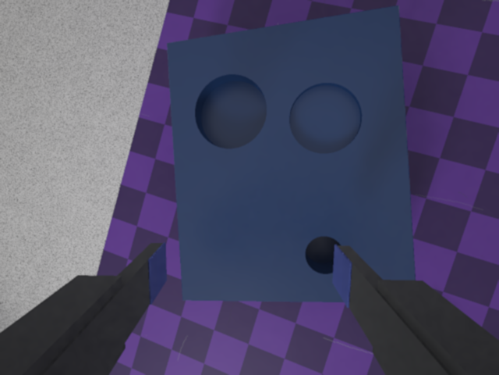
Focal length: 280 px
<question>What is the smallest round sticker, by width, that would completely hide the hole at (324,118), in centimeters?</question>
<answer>5cm</answer>
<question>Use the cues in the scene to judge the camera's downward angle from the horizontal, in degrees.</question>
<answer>80 degrees</answer>
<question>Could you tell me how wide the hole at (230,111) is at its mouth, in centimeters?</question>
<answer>5cm</answer>
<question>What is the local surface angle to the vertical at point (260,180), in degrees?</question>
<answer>90 degrees</answer>
